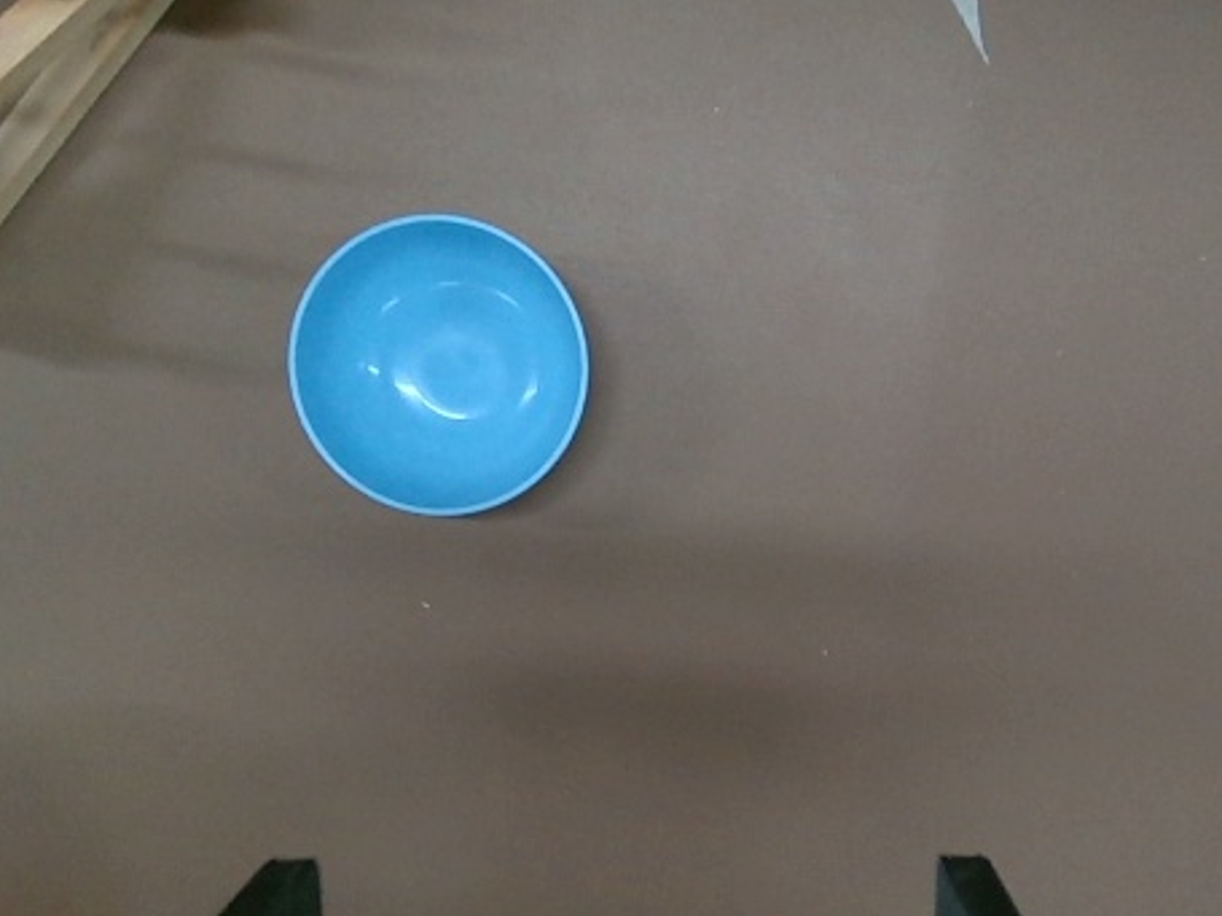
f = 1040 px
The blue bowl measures 13 cm across.
